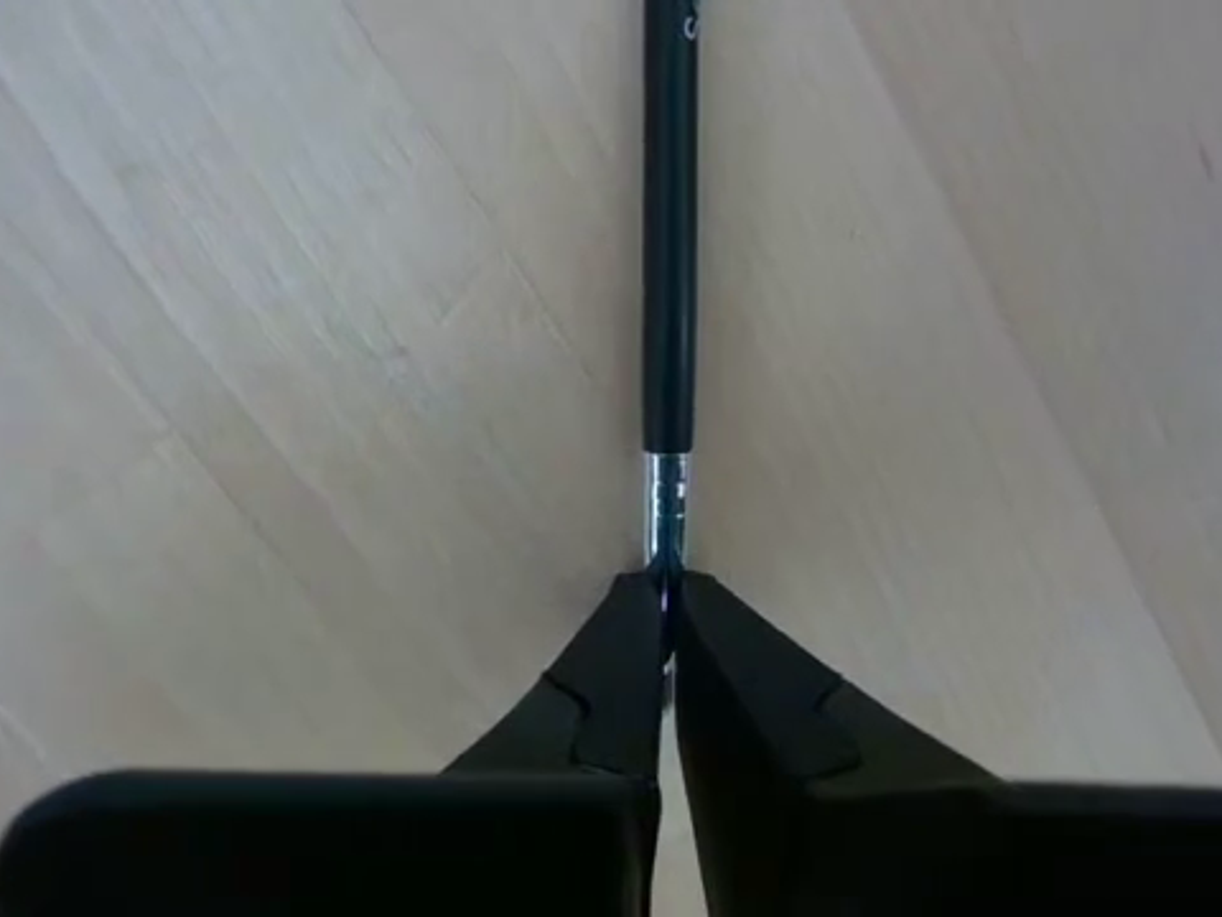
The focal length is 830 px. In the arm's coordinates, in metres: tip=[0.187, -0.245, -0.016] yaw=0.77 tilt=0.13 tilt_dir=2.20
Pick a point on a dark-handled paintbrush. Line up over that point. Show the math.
Dark-handled paintbrush: pixel (673, 230)
Spot straight below the gripper: (659, 610)
Offset right in the picture ~ 0.001 m
Offset up in the picture ~ 0.048 m
Picture right, in the arm's axes = (cos(yaw), sin(yaw)) = (cos(0.77), sin(0.77)) = (0.718, 0.696)
Picture up, in the arm's axes = (-sin(yaw), cos(yaw)) = (-0.696, 0.718)
Move = offset right * picture right + offset up * picture up = 0.001 * (0.718, 0.696) + 0.048 * (-0.696, 0.718) = (-0.033, 0.035) m
New position = tip + move = (0.187, -0.245) + (-0.033, 0.035) = (0.154, -0.210) m
Distance to move = sqrt((-0.033)**2 + 0.035**2) = 0.048 m
Already lined up (within 0.02 m)? 0.048 >= 0.02, so no
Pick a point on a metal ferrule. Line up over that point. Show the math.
Metal ferrule: pixel (663, 500)
Spot straight below the gripper: (659, 610)
Offset right in the picture ~ 0.000 m
Offset up in the picture ~ 0.016 m
Picture right, in the arm's axes = (cos(yaw), sin(yaw)) = (cos(0.77), sin(0.77)) = (0.718, 0.696)
Picture up, in the arm's axes = (-sin(yaw), cos(yaw)) = (-0.696, 0.718)
Move = offset right * picture right + offset up * picture up = 0.000 * (0.718, 0.696) + 0.016 * (-0.696, 0.718) = (-0.011, 0.011) m
New position = tip + move = (0.187, -0.245) + (-0.011, 0.011) = (0.176, -0.234) m
Distance to move = sqrt((-0.011)**2 + 0.011**2) = 0.016 m
Already lined up (within 0.02 m)? 0.016 < 0.02, so yes
